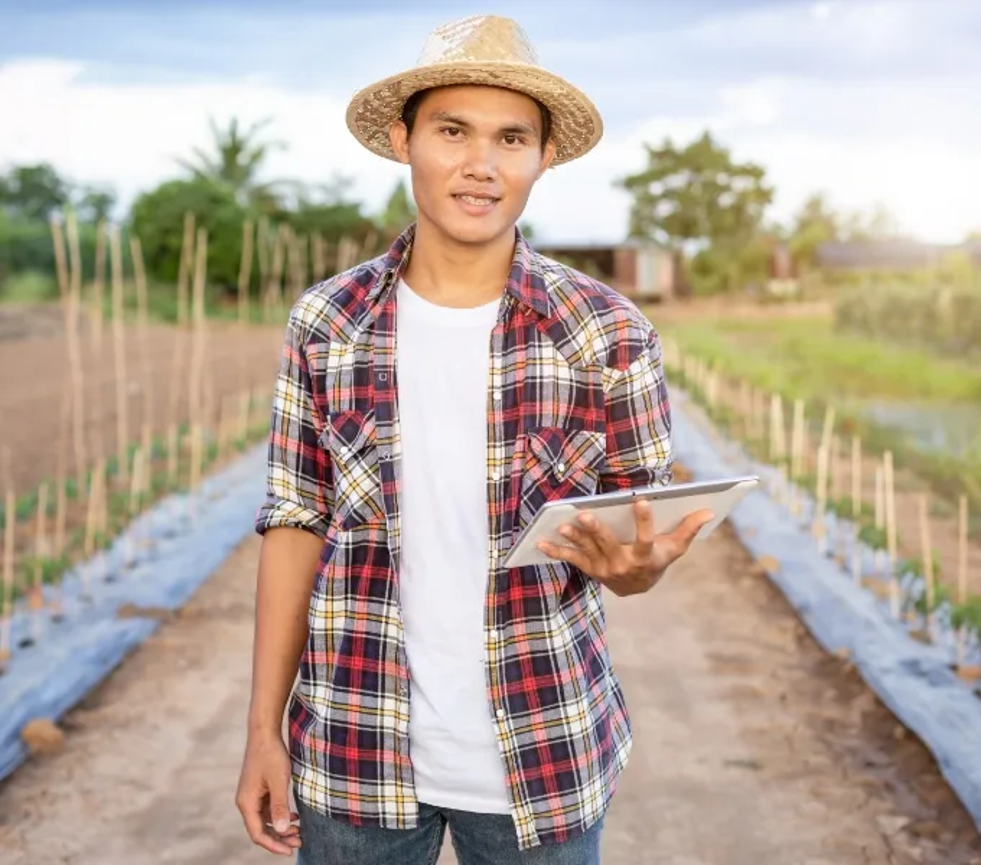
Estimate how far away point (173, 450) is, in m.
6.71
